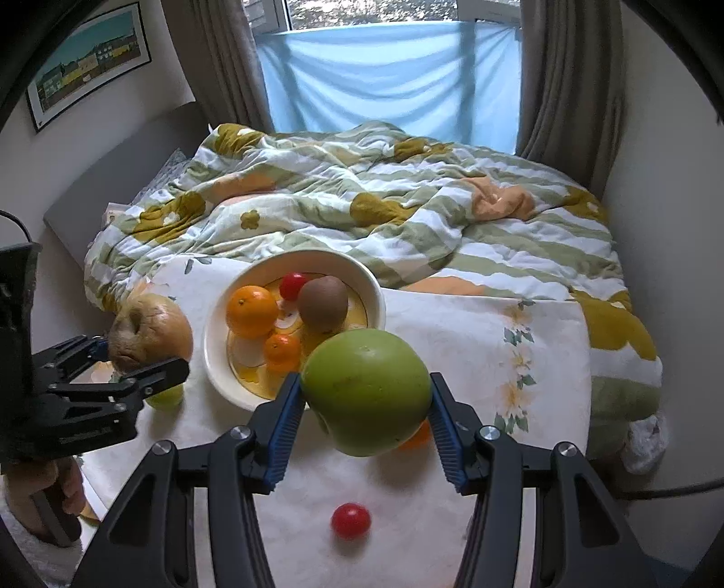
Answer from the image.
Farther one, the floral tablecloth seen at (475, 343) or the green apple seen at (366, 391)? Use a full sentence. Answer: Out of the floral tablecloth seen at (475, 343) and the green apple seen at (366, 391), the one further from the camera is the floral tablecloth.
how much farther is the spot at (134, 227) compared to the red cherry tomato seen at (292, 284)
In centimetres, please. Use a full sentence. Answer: The additional distance from the camera to the spot at (134, 227), beyond the red cherry tomato seen at (292, 284), is 44.4 centimetres.
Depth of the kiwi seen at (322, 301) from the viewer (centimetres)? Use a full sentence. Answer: The distance from the camera to the kiwi seen at (322, 301) is 26.6 centimetres.
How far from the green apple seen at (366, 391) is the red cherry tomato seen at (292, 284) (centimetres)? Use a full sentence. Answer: Taking depth into account, the red cherry tomato seen at (292, 284) and the green apple seen at (366, 391) are 23.8 centimetres apart.
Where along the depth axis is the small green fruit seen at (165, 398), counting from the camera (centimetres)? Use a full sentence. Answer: In camera coordinates, the small green fruit seen at (165, 398) has a depth of 23.2 centimetres.
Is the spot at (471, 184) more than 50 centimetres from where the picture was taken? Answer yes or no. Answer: yes
